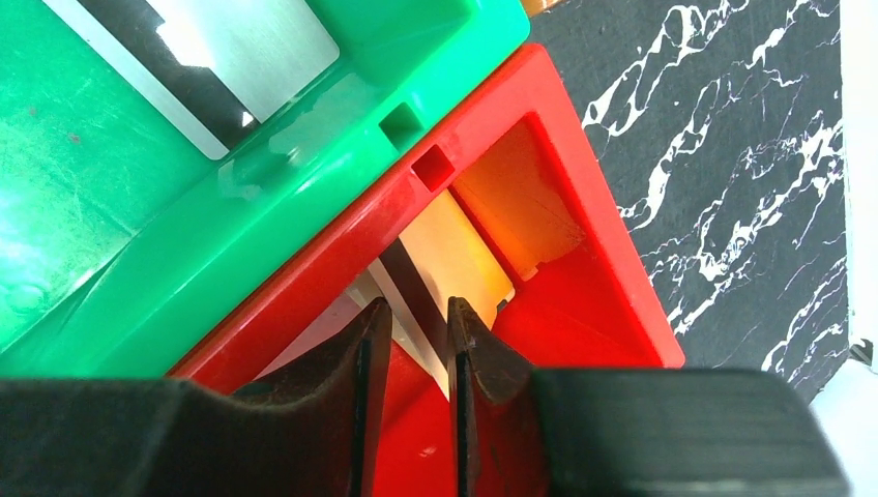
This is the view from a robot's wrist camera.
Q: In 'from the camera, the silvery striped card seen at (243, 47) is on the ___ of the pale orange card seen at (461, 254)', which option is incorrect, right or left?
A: right
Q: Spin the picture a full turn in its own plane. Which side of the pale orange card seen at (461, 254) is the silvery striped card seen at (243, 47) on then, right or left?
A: left
